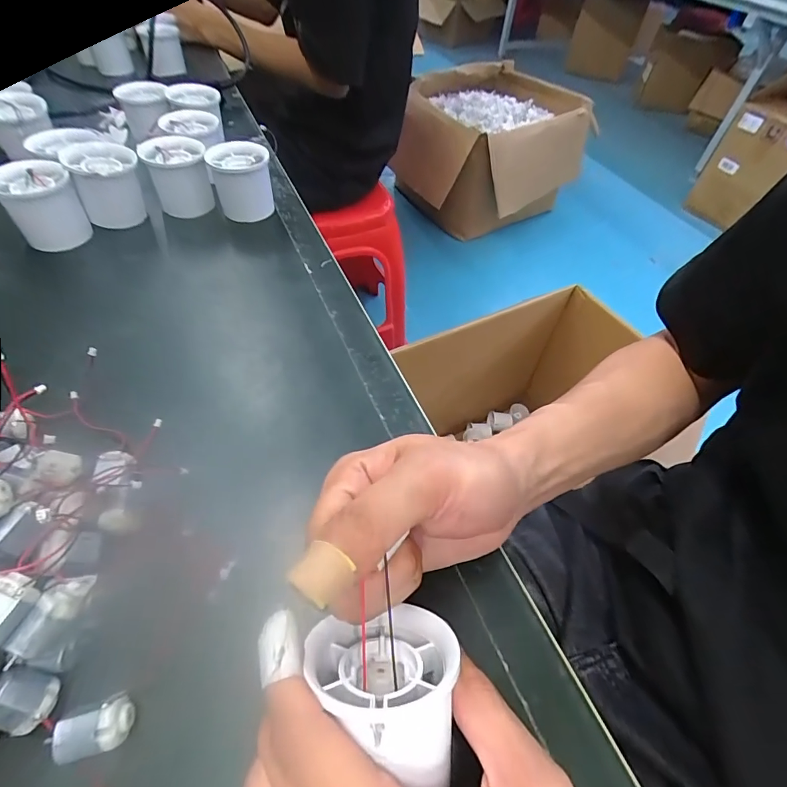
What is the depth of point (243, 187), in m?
0.378
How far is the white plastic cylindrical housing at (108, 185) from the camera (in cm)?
38.5
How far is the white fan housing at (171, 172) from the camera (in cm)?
40.2
